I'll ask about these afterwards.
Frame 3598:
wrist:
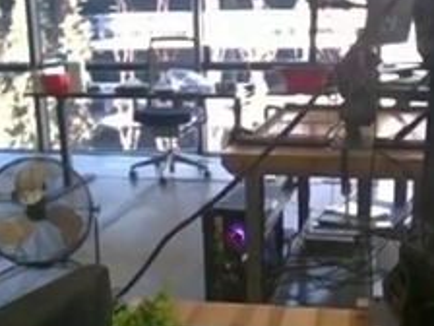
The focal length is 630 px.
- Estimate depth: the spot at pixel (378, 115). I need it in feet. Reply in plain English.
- Looks like 7 feet.
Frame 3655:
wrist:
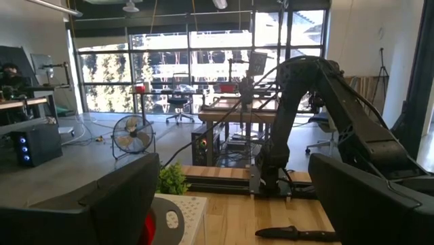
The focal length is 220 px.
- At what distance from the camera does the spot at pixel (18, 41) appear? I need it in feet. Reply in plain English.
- It's 12 feet away.
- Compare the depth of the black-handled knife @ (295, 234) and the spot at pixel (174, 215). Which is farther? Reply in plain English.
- The farther one is the black-handled knife @ (295, 234).
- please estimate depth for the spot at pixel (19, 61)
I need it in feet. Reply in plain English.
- Its depth is about 11 feet.
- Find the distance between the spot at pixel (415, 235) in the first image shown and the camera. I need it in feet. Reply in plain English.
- 2 feet.
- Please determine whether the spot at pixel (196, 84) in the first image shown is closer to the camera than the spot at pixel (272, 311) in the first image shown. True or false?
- false
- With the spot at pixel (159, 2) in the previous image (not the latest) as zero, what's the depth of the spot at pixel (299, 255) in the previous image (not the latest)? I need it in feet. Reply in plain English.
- Looks like -6 feet.
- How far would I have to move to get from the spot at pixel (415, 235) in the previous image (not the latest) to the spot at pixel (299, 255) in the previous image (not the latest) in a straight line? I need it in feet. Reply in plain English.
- Looks like 7 feet.
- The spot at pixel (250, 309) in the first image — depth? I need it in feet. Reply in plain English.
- 3 feet or so.
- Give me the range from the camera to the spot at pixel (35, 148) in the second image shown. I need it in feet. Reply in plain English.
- 9 feet.
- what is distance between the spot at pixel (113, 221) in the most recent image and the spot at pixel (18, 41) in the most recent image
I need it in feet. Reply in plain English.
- About 17 feet.
